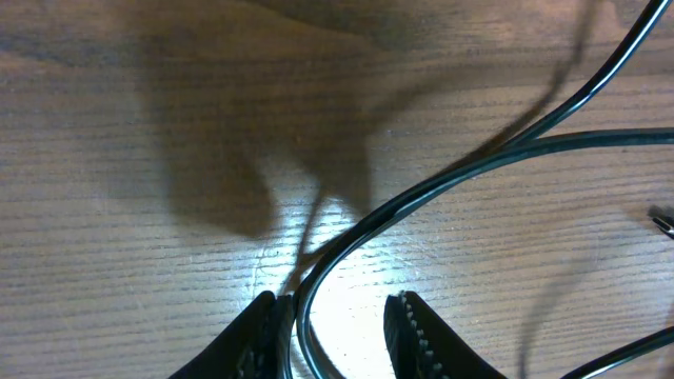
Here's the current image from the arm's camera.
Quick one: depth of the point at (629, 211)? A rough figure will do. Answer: 5 inches.
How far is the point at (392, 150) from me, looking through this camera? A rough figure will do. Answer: 4 inches.
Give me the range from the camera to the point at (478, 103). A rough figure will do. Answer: 4 inches.
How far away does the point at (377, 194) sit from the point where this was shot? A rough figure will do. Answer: 4 inches.
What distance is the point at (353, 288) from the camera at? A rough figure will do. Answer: 5 inches.
